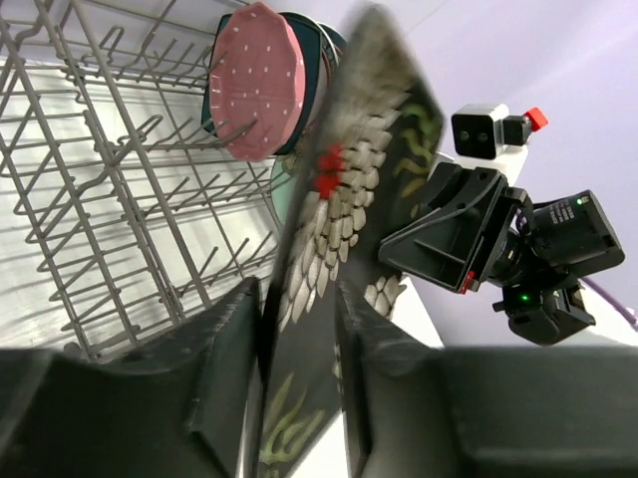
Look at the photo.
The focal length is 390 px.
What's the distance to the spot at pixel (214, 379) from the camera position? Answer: 88 mm
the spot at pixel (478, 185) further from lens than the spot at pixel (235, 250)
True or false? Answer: false
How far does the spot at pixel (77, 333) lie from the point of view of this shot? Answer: 353 mm
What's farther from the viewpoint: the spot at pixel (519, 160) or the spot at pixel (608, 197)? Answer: the spot at pixel (608, 197)
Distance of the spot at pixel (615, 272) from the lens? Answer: 745 mm
